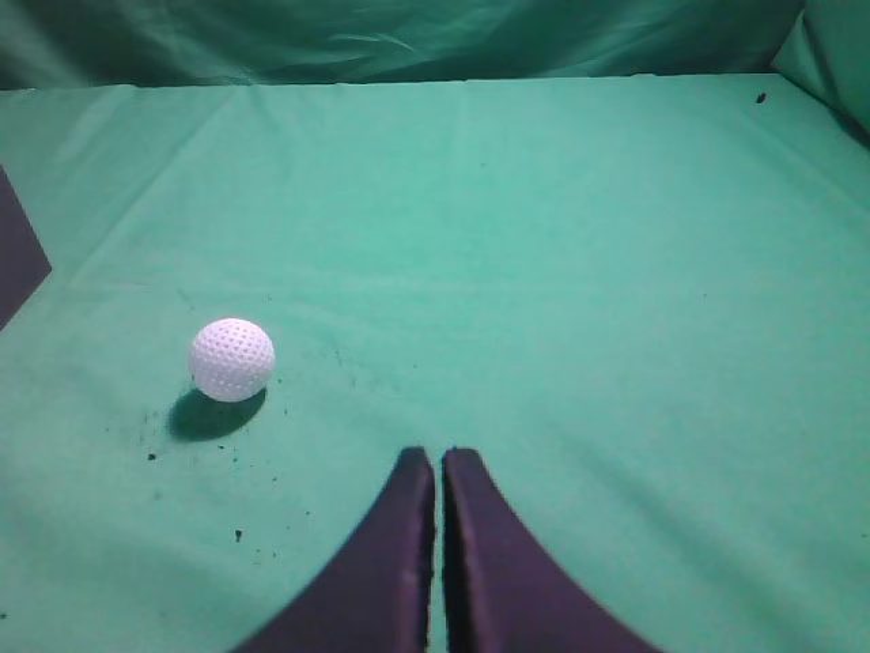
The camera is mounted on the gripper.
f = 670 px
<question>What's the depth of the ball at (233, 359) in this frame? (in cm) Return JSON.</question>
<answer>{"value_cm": 30.0}</answer>
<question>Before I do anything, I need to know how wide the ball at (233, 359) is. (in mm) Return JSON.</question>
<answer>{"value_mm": 38}</answer>
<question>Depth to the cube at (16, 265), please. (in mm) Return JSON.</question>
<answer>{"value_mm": 396}</answer>
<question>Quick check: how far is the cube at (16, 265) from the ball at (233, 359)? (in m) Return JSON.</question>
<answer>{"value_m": 0.189}</answer>
